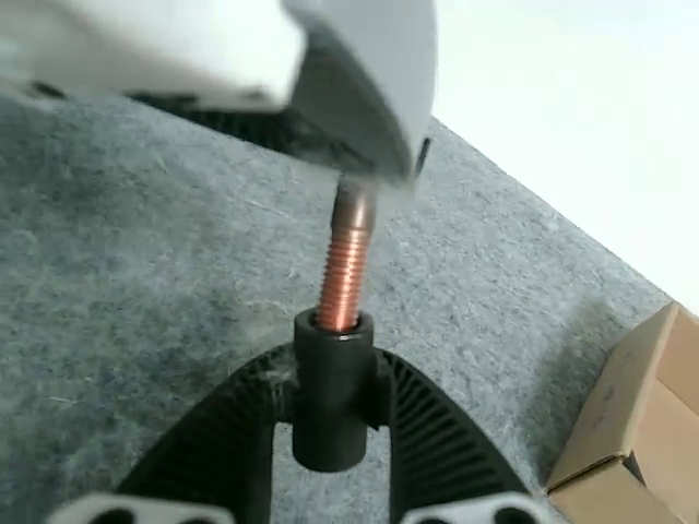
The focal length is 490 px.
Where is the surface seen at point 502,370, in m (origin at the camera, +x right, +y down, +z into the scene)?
(0.080, 0.062, 0.282)

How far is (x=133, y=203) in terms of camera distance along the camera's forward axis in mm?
250

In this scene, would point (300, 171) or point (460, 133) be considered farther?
point (460, 133)

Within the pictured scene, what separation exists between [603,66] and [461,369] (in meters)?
0.271

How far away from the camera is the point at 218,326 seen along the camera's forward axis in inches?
8.83

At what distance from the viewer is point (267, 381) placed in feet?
0.333

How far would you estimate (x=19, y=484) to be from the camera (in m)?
0.158

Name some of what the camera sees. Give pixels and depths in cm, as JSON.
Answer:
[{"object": "black sleeve", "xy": [331, 377], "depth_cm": 10.2}]

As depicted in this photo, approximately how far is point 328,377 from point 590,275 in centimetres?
34.5

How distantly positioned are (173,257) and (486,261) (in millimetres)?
209

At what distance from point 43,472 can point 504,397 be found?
0.693 feet

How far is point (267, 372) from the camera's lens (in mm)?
104

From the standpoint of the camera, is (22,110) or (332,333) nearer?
(332,333)

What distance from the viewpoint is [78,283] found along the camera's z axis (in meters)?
0.210

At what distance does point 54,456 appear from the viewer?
16.7 centimetres

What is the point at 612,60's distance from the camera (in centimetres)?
37.5

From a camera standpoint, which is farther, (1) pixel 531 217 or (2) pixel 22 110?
(1) pixel 531 217

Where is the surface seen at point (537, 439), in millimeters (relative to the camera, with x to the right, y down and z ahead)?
(92, 93, 259)
